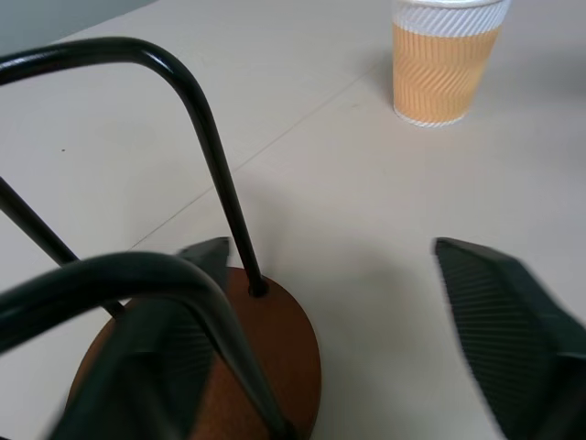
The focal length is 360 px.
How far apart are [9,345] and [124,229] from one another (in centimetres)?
20.5

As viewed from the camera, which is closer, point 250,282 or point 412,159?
point 250,282

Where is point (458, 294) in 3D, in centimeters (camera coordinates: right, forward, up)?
(4.1, 8.9, -1.8)

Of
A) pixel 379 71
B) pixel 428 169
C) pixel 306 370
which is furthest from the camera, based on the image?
pixel 379 71

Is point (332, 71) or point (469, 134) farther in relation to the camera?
point (332, 71)

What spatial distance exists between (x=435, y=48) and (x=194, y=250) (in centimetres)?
20.0

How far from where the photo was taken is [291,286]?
0.606 feet

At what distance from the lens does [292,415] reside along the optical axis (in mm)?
138

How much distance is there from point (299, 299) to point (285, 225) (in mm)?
50

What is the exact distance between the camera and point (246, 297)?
0.18 m

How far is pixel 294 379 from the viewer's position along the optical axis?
147 millimetres

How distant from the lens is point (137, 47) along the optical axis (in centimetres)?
8.1

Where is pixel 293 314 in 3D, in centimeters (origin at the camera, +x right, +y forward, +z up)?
(0.0, 16.6, -4.3)

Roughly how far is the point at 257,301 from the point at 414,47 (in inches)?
6.97

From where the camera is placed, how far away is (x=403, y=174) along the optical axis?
23.1 cm

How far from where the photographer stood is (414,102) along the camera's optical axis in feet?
0.82

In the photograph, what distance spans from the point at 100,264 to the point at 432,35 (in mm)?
226

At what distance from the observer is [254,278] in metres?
0.17

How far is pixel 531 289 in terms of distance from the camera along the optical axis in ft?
0.22

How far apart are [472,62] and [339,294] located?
166mm

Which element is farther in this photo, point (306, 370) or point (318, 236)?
point (318, 236)

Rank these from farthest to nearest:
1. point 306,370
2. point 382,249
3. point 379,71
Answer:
point 379,71 → point 382,249 → point 306,370

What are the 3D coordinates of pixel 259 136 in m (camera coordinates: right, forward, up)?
(-0.026, 0.279, 0.066)
